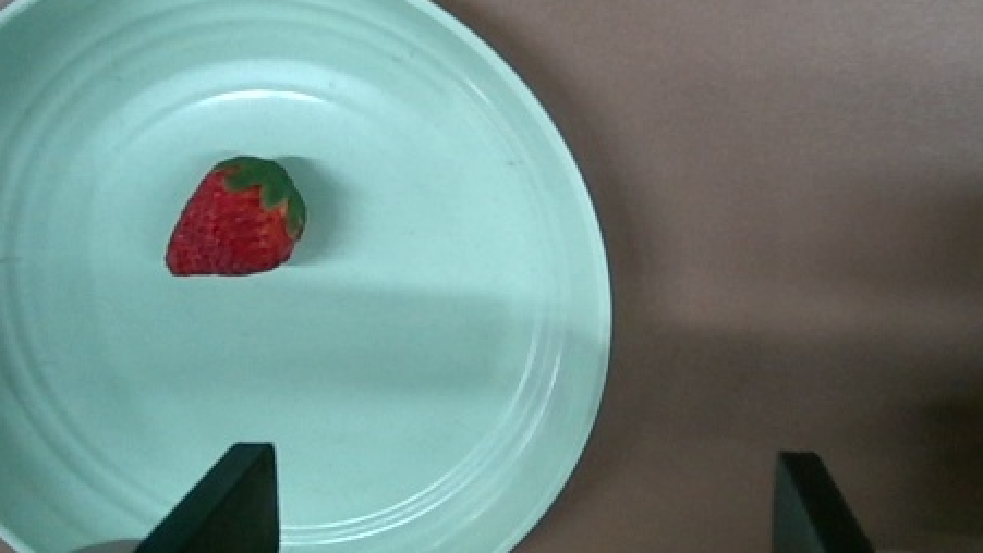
1. depth from camera for the strawberry at 240,223
Use mm.
218 millimetres.
2. Say the depth of the plate at 421,360. Use mm.
252 millimetres.
3. Jaw opening for the strawberry at 240,223 in mm?
31 millimetres.
